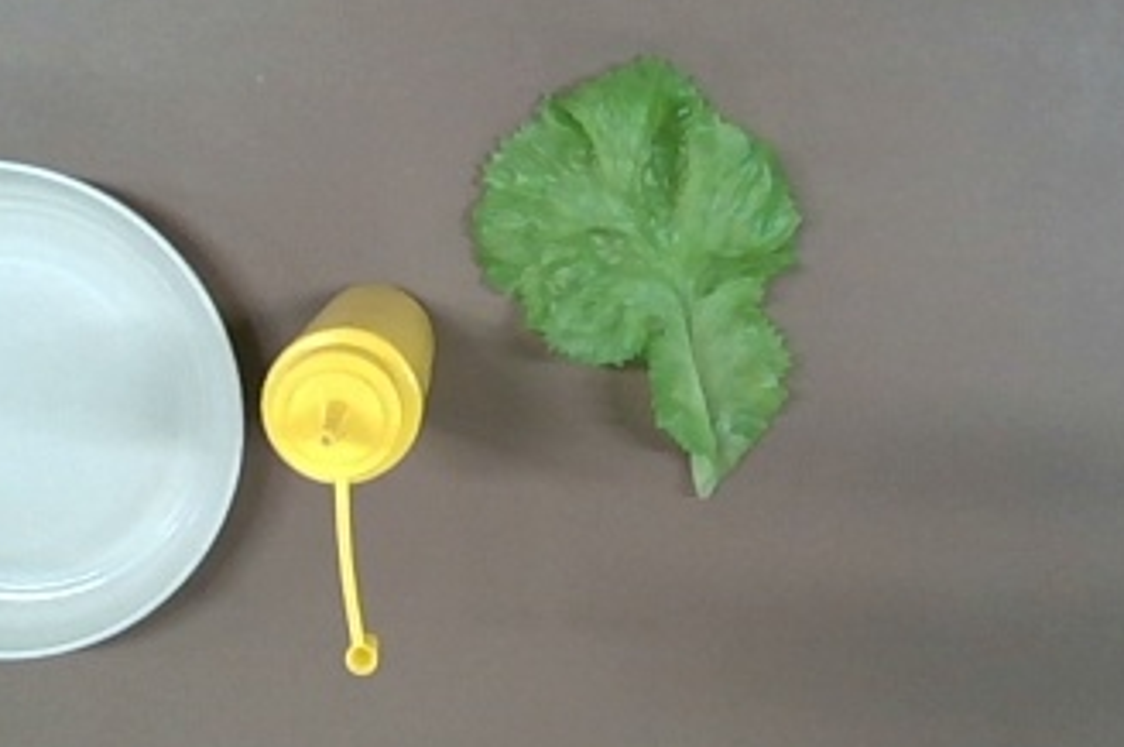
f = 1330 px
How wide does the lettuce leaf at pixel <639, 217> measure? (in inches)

5.6 in

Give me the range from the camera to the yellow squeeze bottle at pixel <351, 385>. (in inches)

15.0 in

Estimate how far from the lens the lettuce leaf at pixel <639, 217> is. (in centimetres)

51.1 cm

